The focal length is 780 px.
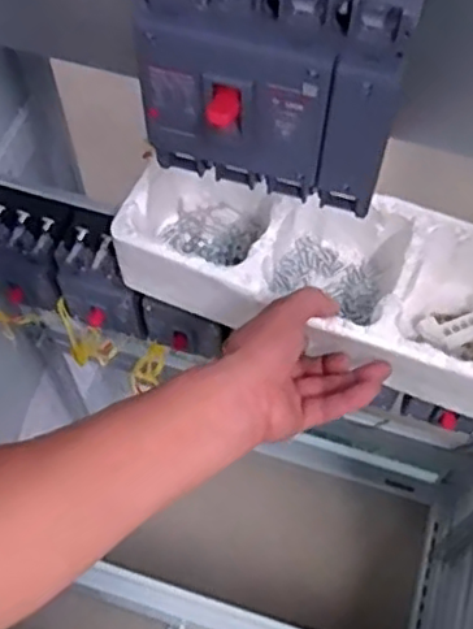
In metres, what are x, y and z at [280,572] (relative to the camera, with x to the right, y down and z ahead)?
(0.080, 0.470, 1.452)

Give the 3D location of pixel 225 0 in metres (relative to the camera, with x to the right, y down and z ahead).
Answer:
(-0.005, -0.156, 0.381)

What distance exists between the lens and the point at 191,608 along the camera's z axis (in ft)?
4.27

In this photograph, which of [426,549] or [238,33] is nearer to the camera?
[238,33]

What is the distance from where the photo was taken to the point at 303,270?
66.9 cm

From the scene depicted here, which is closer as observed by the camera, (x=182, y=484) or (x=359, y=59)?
(x=359, y=59)

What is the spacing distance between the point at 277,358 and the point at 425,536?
3.470ft

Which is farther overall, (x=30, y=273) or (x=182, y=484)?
(x=30, y=273)

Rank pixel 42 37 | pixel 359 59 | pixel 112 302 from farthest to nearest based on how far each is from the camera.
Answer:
1. pixel 112 302
2. pixel 42 37
3. pixel 359 59

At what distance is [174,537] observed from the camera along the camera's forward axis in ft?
4.75

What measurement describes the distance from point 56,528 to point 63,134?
577mm

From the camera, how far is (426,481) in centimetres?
150.4

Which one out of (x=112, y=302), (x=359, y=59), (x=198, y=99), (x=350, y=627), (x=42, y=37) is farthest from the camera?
(x=350, y=627)

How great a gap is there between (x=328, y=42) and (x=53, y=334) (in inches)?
28.85

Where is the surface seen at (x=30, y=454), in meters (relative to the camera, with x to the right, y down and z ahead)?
(-0.112, 0.076, 0.429)

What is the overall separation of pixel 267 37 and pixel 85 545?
0.28 m

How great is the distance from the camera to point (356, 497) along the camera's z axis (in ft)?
4.86

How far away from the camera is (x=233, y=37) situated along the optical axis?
1.285ft

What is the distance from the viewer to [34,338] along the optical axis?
1025 millimetres

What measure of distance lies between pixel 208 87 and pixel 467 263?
0.30m

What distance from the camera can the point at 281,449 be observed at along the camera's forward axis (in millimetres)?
1493

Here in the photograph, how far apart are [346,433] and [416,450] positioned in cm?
13.5

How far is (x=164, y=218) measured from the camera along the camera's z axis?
69.1 cm
